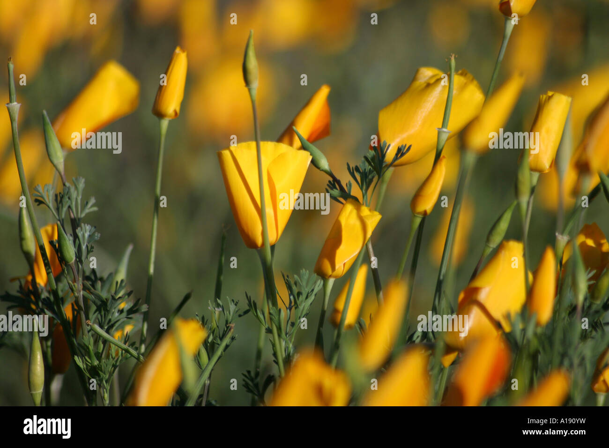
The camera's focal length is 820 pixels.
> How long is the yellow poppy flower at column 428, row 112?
around 0.04 m
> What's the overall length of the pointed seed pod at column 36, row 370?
around 0.02 m
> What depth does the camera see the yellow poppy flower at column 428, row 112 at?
around 0.25 m
